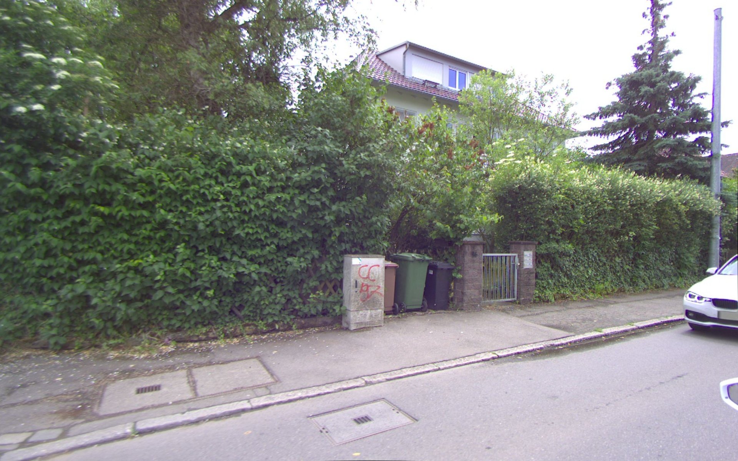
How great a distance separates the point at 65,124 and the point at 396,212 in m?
6.26

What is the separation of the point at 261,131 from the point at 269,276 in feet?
7.39

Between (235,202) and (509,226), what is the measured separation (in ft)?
21.7

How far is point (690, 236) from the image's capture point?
1268 centimetres

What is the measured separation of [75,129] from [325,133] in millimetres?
3101

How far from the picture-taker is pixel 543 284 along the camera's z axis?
29.2 feet

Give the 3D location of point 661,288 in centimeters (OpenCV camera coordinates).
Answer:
(842, 154, 1099)

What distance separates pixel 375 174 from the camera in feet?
20.6

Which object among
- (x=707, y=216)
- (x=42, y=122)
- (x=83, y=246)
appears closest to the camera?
(x=42, y=122)

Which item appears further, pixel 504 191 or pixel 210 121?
pixel 504 191

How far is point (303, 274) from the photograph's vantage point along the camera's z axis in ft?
19.3

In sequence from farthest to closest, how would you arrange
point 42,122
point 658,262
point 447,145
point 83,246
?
1. point 658,262
2. point 447,145
3. point 83,246
4. point 42,122

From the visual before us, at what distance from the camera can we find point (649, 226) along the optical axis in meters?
10.8

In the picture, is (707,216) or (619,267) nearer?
(619,267)

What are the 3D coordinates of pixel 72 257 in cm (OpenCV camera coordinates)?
(-363, 28, 460)

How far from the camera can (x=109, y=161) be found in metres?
4.30

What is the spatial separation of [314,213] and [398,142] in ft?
5.68

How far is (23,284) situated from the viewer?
14.8ft

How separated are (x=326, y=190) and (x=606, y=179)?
25.8ft

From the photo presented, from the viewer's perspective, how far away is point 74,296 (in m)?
4.48

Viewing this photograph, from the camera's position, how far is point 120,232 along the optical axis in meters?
4.65

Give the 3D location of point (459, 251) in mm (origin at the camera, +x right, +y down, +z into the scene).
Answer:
(1767, 361, 7612)
